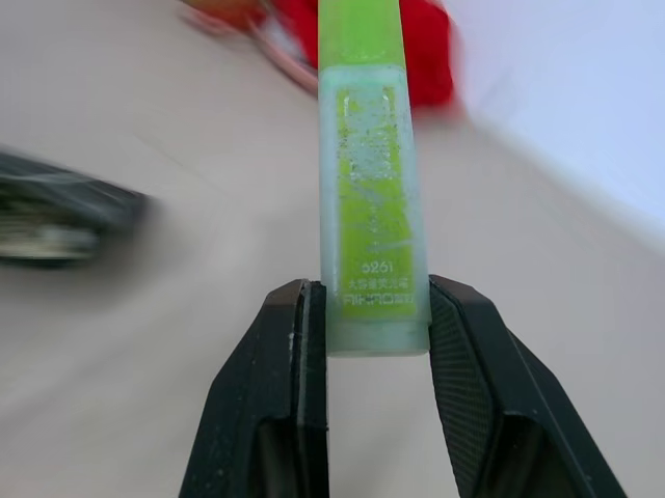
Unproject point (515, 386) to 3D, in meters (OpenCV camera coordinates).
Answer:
(0.028, 0.021, 0.061)

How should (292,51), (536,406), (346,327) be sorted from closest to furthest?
(536,406), (346,327), (292,51)

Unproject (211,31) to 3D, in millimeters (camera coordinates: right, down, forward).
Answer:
(-128, -241, 453)

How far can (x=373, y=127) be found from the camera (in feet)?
0.330

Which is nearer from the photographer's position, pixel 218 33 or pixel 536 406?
pixel 536 406

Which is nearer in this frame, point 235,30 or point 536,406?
point 536,406

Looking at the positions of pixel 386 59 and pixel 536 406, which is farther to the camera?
pixel 386 59

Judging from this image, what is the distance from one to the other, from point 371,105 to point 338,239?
3.6 cm

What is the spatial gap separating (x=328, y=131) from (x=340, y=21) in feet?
0.113

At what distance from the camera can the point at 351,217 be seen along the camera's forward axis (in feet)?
0.306

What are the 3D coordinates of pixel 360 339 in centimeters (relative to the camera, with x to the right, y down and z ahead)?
(0.7, 1.9, 8.6)

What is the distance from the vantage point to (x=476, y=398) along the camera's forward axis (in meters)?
0.064

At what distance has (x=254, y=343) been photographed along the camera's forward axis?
69mm

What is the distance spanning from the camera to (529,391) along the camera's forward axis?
6.1cm

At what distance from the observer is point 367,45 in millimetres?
109

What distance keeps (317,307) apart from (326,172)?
0.113ft

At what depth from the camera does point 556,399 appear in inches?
2.40

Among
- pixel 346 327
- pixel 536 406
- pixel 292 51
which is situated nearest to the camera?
pixel 536 406

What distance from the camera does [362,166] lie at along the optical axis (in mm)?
97

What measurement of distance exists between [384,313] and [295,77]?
418 mm

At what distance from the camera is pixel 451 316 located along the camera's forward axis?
77 millimetres

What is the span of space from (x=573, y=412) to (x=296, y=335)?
0.144 feet
